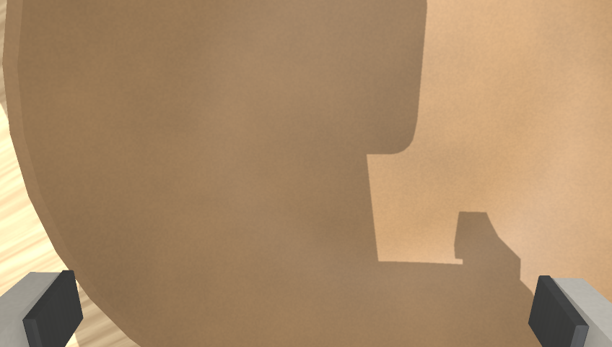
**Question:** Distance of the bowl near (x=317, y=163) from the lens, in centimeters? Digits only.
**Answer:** 14.1

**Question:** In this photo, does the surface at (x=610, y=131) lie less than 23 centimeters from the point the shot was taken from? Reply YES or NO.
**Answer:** YES

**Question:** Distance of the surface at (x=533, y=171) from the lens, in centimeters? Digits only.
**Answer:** 14.3

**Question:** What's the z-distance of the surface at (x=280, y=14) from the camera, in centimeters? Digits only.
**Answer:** 12.4

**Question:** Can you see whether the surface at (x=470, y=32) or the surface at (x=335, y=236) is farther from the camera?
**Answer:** surface at (x=335, y=236)

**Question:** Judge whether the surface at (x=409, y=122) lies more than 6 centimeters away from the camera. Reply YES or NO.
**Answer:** YES

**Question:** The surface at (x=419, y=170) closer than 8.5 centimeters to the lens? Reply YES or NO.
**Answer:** NO

